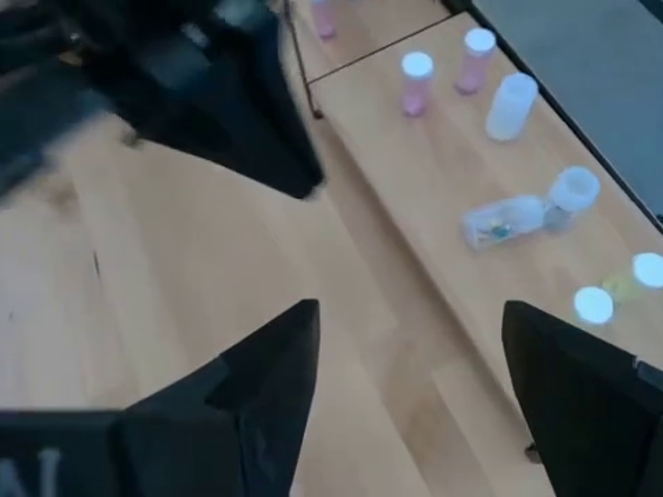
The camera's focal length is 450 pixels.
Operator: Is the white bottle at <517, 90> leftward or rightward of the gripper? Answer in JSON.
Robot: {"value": "right"}
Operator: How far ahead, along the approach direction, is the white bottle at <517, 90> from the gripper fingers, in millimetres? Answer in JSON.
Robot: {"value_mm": 305}
